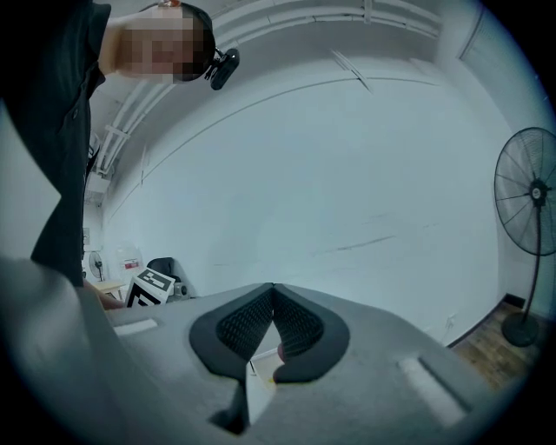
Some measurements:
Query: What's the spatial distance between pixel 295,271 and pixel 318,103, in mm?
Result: That's roughly 1013 millimetres.
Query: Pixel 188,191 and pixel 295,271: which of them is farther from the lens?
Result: Looks like pixel 188,191.
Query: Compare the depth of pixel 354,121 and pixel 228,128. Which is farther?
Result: The farther one is pixel 228,128.
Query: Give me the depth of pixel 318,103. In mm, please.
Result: The depth is 646 millimetres.
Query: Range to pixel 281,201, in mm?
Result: Depth: 683 millimetres.
